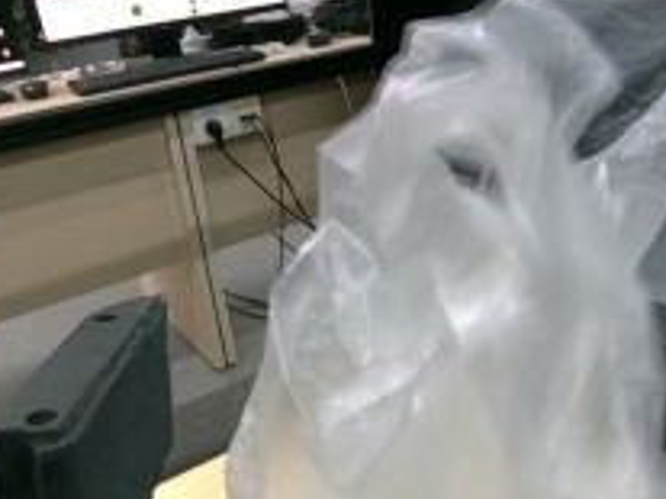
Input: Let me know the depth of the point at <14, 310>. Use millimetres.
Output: I'd estimate 1515 mm.
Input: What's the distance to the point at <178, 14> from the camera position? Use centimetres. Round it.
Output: 170 cm, roughly.
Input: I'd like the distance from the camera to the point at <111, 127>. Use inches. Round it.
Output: 54 in, roughly.
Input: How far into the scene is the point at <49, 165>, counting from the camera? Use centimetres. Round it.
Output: 145 cm or so.
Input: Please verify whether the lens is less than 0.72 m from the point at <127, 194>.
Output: Nope.
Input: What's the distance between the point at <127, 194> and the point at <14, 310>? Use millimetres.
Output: About 353 mm, straight-line.
